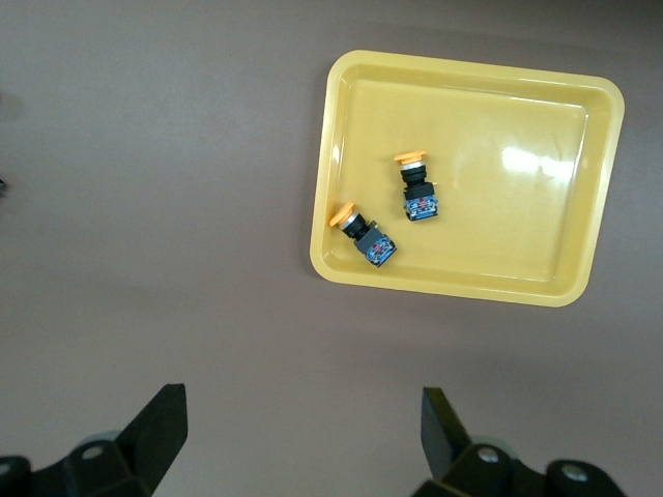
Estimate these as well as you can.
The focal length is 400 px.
The surface at <589, 48> has a depth from the camera of 457 mm.
The surface at <165, 227> has a depth from the camera of 506 mm.
The z-distance from the camera to the surface at <601, 272> is 495 mm.
The real-world distance between the surface at <589, 48> and the surface at <588, 21> is approximately 29 mm.
Seen from the camera, of the surface at <588, 21> and the surface at <92, 302> the further one is the surface at <92, 302>.
The surface at <476, 247> appears at a camera distance of 496 mm.
